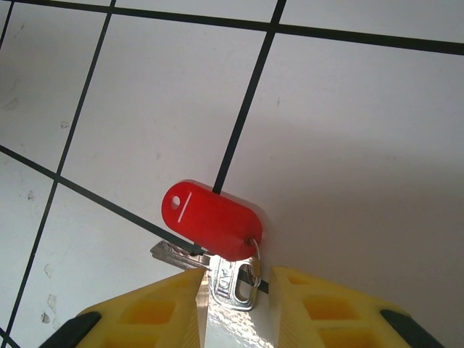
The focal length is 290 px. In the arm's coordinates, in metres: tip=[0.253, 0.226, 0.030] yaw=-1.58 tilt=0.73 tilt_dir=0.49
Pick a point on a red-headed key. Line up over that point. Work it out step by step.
Red-headed key: pixel (221, 225)
Going straight down, the gripper lands at: (257, 273)
Error right in the picture ≈ -0.012 m
Error up in the picture ≈ 0.019 m
Picture right, in the arm's axes = (cos(yaw), sin(yaw)) = (cos(-1.58), sin(-1.58)) = (-0.009, -1.000)
Picture up, in the arm's axes = (-sin(yaw), cos(yaw)) = (1.000, -0.009)
Move = error right × picture right + error up × picture up = -0.012 × (-0.009, -1.000) + 0.019 × (1.000, -0.009) = (0.019, 0.012) m
Goal = tip + move = (0.253, 0.226) + (0.019, 0.012) = (0.272, 0.238) m
Length of the move = √(0.019² + 0.012²) = 0.022 m
Already lined up (within 0.02 m)? 0.022 ≥ 0.02, so no
